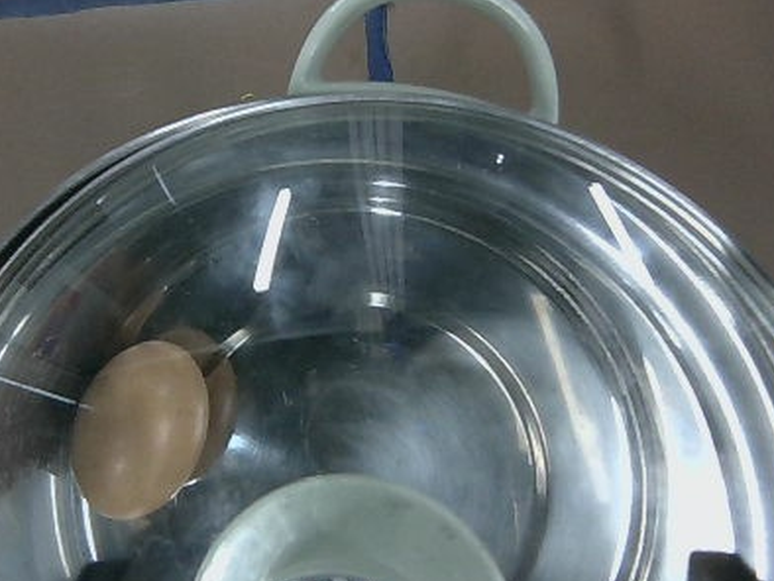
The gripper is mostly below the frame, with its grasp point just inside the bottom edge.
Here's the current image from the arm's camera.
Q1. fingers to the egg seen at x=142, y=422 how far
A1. Something like 0.148 metres.

